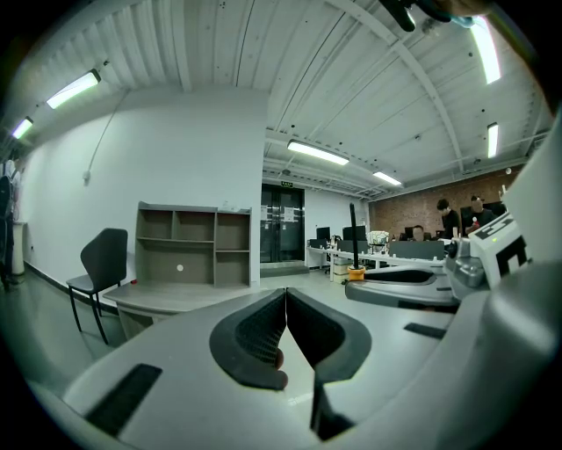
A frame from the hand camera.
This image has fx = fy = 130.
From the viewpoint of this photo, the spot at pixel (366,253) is 2.14 m away.
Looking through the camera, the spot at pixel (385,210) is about 4.34 m away.
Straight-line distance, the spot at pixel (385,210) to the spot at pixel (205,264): 5.72 m.
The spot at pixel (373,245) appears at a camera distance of 2.90 m.
